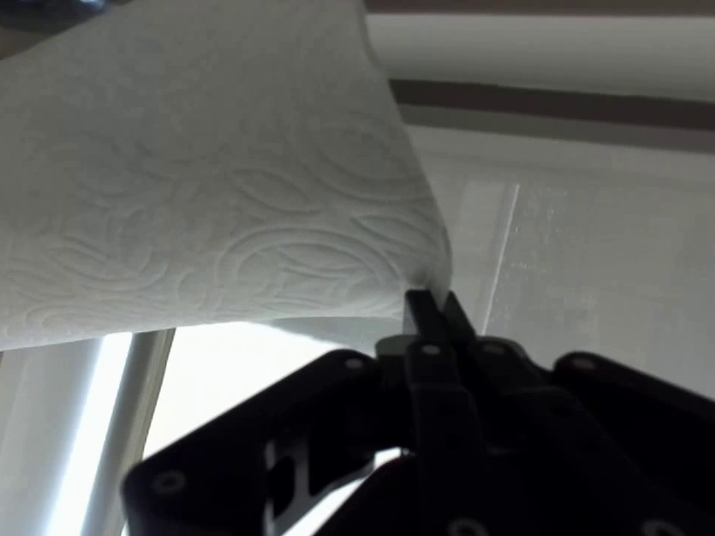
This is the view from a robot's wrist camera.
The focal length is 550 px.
Give me the range from the camera to the point at column 691, row 218. Report lengths in cm. Roughly is fine. -> 42 cm
How far away from the viewer does the point at column 535, row 155 sit? Report lengths in cm. Roughly is fine. -> 45 cm
What's the distance to the point at column 284, row 511 from the camera position? Report lengths in cm. Roughly is fine. -> 10 cm
From this vantage point, how far off is the point at column 337, row 479? Report lengths in cm. Roughly is fine. -> 12 cm
Distance, the point at column 405, row 349 to the point at column 691, row 218? Report lengths in cm. Roughly is fine. -> 38 cm
Which of these two is further from the camera: the point at column 405, row 349, the point at column 87, row 362? -> the point at column 87, row 362
Work out how far the point at column 364, row 234 is from the camera's viewpoint. Report lengths in cm. Roughly is fine. -> 16 cm
